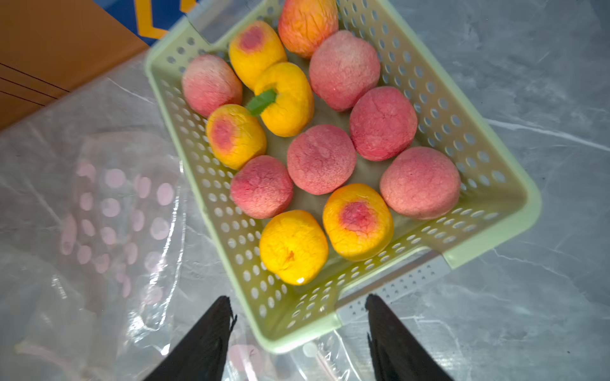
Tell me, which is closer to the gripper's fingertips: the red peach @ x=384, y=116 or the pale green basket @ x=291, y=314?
the pale green basket
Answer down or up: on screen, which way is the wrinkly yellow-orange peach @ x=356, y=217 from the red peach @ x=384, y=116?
down
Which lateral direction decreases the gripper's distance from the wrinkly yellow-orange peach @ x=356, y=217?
right
